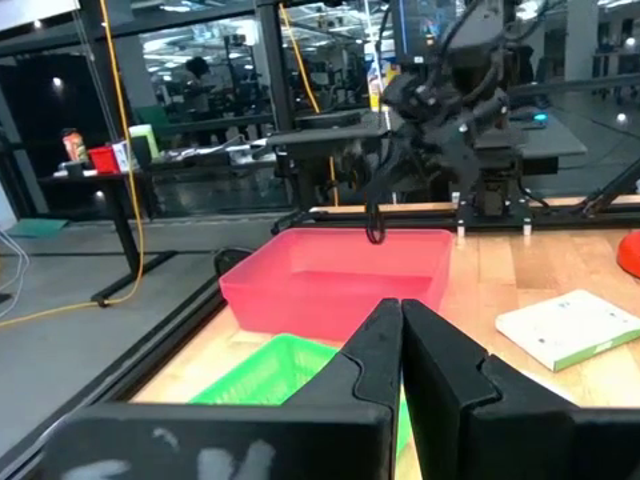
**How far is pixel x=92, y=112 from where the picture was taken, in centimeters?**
about 377.6 cm

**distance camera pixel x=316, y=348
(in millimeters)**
about 381 mm

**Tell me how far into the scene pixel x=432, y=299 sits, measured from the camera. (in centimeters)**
about 44.9 cm

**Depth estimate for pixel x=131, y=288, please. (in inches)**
about 110.0 in

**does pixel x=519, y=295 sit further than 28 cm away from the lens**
yep

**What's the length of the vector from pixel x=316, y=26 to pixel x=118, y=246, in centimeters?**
about 233.0 cm

